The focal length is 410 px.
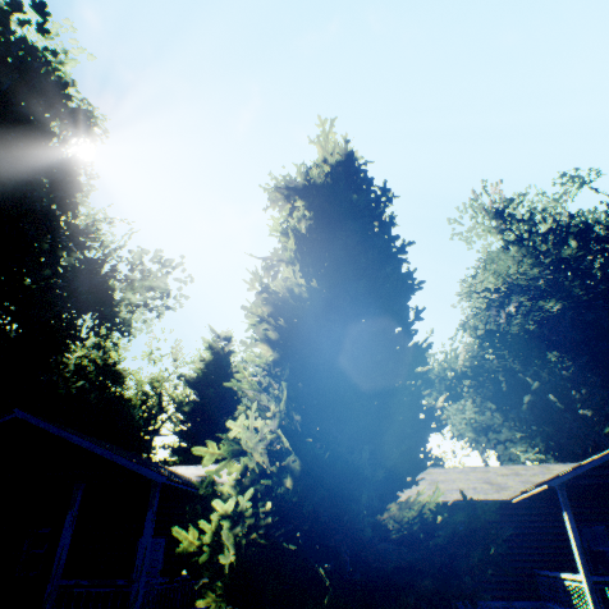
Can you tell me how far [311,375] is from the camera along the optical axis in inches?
333

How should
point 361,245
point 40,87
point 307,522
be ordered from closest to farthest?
point 307,522, point 361,245, point 40,87

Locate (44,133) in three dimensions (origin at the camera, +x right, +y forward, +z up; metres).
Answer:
(-12.15, 19.58, 7.97)

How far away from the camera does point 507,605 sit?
15.1 meters

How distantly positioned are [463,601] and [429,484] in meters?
12.7

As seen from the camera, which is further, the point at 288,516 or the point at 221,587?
the point at 288,516

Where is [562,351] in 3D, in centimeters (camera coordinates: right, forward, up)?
(1728, 2691, -316)

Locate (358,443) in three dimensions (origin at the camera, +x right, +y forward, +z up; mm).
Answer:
(1067, 7858, -2697)

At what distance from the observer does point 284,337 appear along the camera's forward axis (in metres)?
8.00

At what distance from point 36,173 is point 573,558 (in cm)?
2903

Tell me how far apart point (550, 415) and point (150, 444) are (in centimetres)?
3284

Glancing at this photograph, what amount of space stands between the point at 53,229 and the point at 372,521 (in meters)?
20.4

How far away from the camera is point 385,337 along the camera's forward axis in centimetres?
835

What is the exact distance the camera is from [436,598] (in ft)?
23.0

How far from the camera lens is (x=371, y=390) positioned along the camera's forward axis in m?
7.85

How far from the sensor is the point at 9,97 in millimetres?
18684

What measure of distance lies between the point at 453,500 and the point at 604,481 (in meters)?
5.53

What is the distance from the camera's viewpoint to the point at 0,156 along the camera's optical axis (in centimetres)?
1986

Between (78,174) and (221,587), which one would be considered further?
(78,174)

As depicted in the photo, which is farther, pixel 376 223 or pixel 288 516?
pixel 376 223

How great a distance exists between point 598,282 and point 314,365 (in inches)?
1184

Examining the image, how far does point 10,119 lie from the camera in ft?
63.2

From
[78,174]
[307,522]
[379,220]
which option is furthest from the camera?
[78,174]
